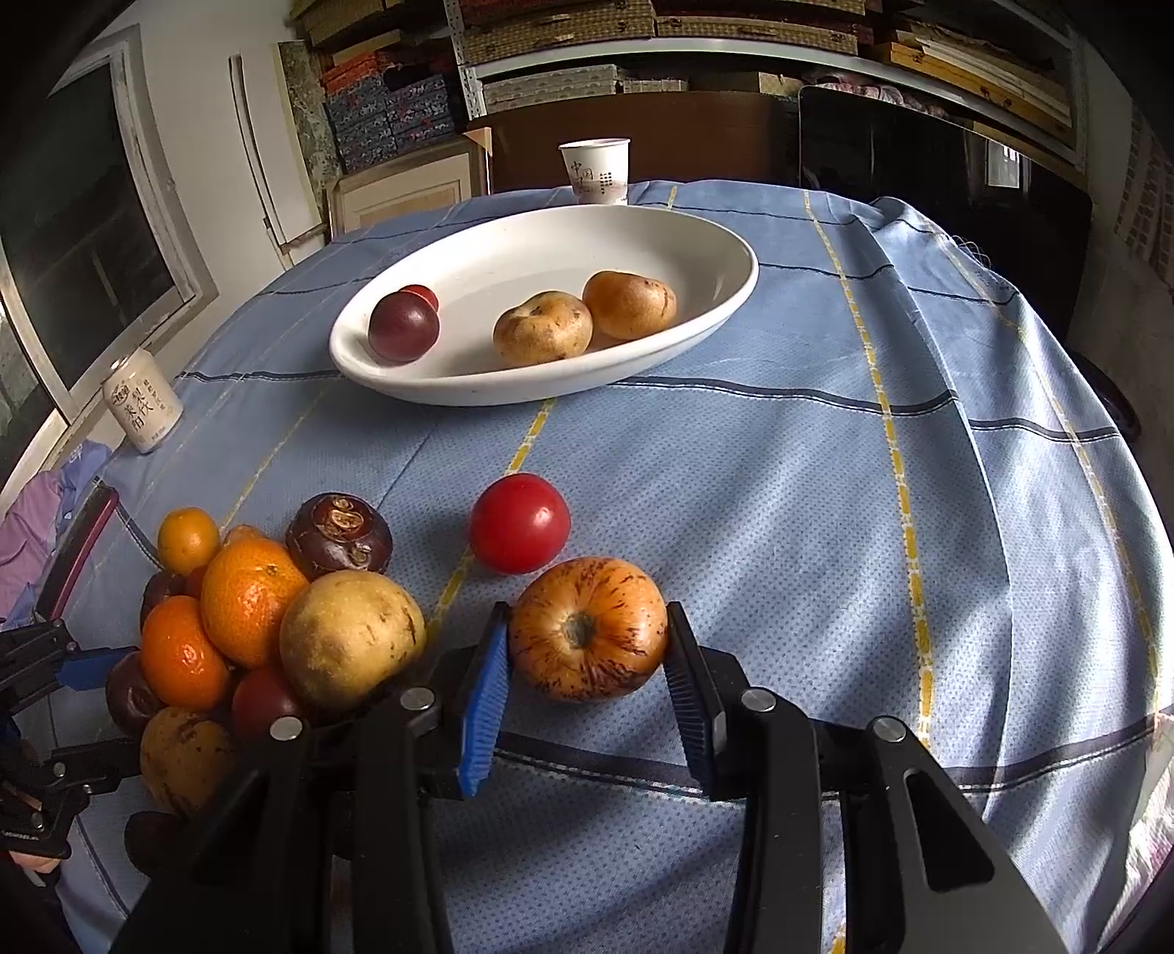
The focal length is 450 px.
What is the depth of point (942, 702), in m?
0.094
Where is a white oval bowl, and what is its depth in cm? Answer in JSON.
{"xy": [558, 243], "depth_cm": 31.6}
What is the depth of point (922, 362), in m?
0.182
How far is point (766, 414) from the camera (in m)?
0.183
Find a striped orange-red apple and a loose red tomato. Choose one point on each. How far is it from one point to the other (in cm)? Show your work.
Striped orange-red apple: pixel (588, 639), depth ≈ 10.5 cm
Loose red tomato: pixel (519, 523), depth ≈ 13.3 cm
Difference in the image plane ≈ 3.3 cm
Depth difference = 13.3 - 10.5 = 2.8 cm
Total distance = √(difference in the image plane² + depth difference²) = √(3.3² + 2.8²) = 4.3 cm
